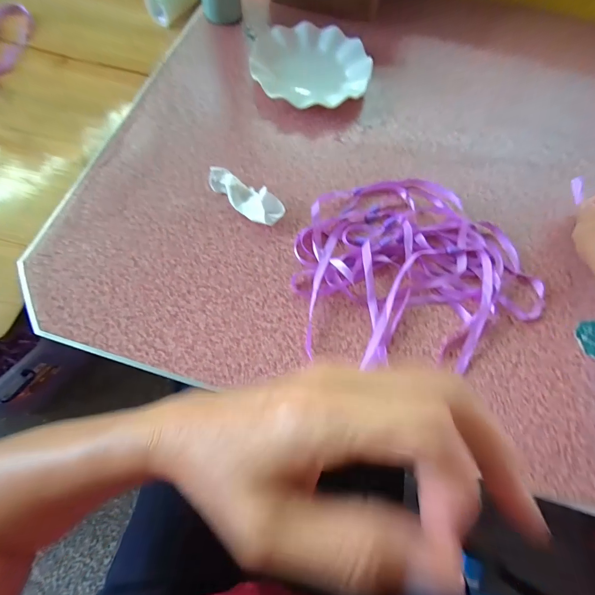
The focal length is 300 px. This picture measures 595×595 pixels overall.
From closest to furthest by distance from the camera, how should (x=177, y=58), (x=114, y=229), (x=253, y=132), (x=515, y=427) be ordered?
(x=515, y=427), (x=114, y=229), (x=253, y=132), (x=177, y=58)

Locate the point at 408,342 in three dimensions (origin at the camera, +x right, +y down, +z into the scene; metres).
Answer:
(0.125, 0.050, 0.341)

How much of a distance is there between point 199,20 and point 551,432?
0.786 m

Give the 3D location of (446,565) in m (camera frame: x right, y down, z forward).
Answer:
(0.046, 0.083, 0.094)

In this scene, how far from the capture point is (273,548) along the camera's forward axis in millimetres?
103

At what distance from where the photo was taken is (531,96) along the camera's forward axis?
0.495 meters

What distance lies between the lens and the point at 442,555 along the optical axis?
0.095 metres

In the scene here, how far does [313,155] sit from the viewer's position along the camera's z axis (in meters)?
0.431

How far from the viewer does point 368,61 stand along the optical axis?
46.9cm

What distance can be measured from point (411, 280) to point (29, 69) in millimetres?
658

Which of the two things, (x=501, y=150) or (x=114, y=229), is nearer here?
(x=114, y=229)

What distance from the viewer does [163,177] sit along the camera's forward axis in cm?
40.2

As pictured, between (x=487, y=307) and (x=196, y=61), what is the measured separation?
56.1 cm

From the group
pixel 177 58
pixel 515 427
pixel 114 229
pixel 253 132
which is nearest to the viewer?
pixel 515 427

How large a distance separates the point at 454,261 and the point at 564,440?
216 millimetres

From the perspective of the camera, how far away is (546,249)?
39.1 centimetres

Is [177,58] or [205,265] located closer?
[205,265]

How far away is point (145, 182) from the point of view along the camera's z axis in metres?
0.399

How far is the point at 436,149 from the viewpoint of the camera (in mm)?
442

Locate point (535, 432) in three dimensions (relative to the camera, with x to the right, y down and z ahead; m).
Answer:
(0.243, 0.138, 0.309)

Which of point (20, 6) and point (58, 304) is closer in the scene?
point (58, 304)

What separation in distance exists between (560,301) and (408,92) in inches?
15.16

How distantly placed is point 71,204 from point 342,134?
38.0cm
